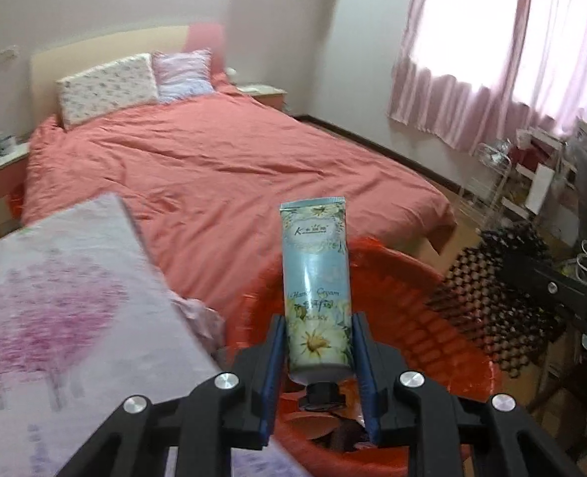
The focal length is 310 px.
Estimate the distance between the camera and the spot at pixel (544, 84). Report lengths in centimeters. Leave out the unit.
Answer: 127.4
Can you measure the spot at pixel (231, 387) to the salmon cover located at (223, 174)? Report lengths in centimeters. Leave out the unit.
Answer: 100.4
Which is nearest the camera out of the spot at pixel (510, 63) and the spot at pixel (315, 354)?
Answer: spot at pixel (315, 354)
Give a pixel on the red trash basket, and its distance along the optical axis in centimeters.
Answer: (422, 324), 35.8 cm
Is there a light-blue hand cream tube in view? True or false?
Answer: true
